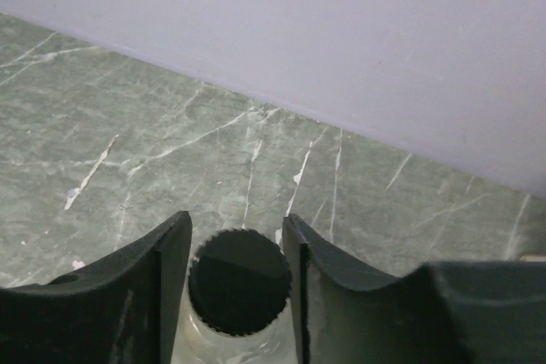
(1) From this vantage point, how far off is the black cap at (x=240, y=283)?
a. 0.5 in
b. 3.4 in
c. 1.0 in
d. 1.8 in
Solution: b
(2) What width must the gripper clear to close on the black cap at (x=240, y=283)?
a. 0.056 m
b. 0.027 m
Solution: b
